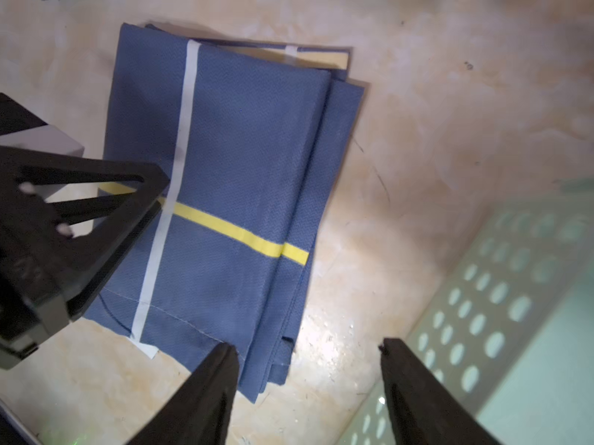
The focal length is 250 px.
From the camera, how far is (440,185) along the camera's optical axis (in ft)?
0.482

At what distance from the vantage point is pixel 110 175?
0.138 meters

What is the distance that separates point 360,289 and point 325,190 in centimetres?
6.5

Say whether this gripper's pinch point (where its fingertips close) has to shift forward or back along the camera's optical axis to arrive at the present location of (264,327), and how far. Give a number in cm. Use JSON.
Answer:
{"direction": "forward", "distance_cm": 8.0}

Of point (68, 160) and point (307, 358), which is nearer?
point (68, 160)

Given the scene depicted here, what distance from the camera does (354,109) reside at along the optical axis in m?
0.150

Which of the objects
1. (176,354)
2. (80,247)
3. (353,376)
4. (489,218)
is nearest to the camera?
(80,247)

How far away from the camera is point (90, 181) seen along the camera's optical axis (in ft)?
0.444

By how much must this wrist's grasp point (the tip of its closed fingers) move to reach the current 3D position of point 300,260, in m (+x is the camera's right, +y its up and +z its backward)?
(0.000, 0.026, -0.071)

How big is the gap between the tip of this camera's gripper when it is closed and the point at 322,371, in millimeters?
94

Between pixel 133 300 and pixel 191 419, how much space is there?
17.5 cm

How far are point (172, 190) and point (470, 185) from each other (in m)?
0.197

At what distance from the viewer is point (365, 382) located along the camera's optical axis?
16.8 centimetres

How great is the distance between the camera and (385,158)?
15.4 cm

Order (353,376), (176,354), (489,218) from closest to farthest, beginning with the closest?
(489,218) → (353,376) → (176,354)

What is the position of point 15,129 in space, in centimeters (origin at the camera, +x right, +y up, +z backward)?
(-14.7, 4.5, -13.4)

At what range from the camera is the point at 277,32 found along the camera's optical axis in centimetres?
16.5

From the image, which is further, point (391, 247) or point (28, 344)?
point (391, 247)

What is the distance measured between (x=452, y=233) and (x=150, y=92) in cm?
22.0

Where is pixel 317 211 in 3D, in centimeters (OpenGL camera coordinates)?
(1.4, 0.7, -16.1)

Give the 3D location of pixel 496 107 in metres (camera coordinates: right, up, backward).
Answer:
(0.112, 0.060, -0.137)

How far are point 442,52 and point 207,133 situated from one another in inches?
6.01

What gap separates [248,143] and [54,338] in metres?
0.256

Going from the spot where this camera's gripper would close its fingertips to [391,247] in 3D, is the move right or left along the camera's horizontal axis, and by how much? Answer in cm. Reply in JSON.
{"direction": "right", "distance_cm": 5.7}

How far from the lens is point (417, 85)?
0.146 meters

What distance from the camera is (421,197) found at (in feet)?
0.492

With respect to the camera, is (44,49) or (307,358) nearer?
(307,358)
